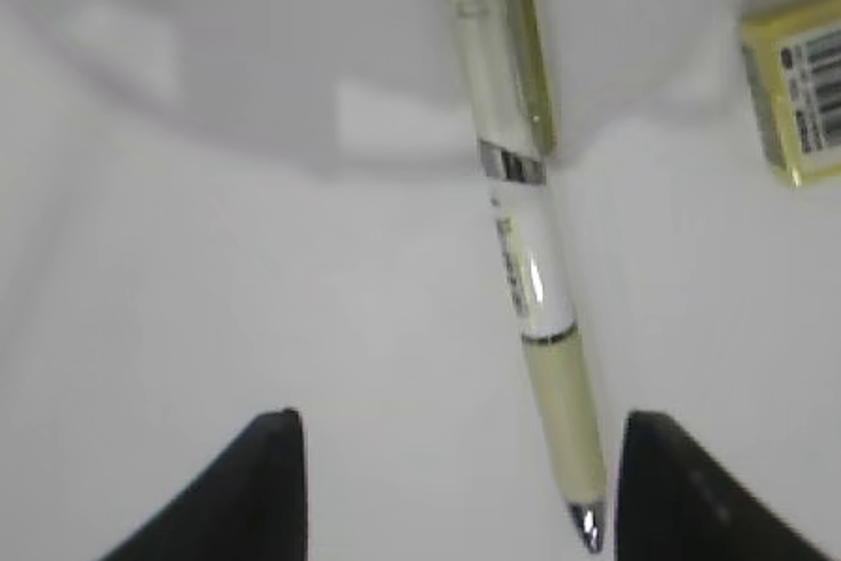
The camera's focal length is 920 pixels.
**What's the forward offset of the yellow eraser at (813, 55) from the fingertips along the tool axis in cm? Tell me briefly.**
About 6.8 cm, forward only.

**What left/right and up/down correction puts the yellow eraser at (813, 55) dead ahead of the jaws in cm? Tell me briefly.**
Jog 6.3 cm right and 4.6 cm up.

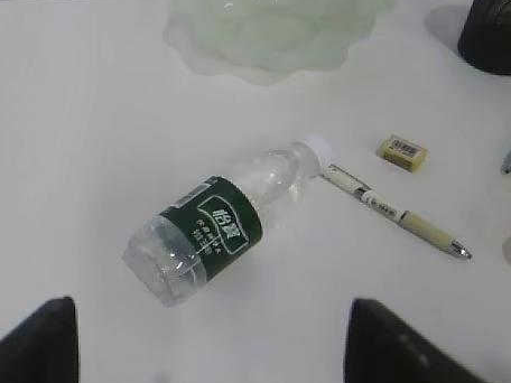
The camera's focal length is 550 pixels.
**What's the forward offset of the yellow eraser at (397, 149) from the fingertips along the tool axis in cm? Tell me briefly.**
About 34.8 cm, forward only.

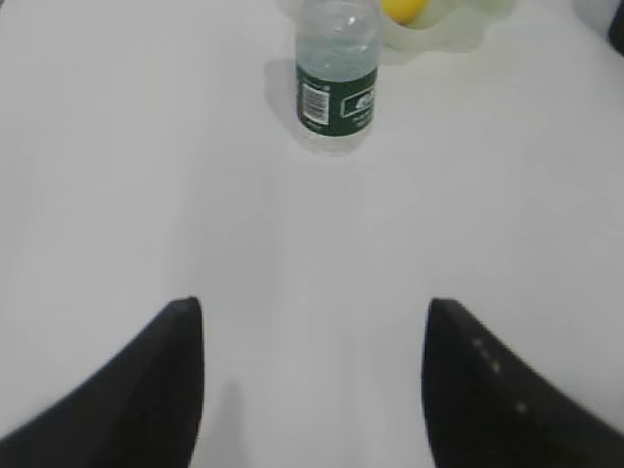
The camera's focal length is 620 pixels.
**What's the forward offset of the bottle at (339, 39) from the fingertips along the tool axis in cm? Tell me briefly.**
About 30.5 cm, forward only.

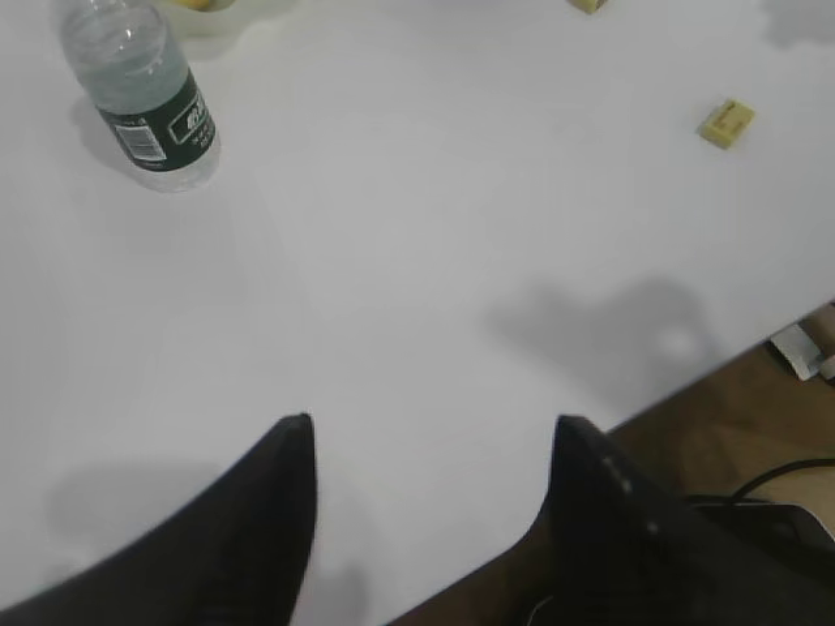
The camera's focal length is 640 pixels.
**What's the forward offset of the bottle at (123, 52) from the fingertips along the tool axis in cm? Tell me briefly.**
About 26.4 cm, forward only.

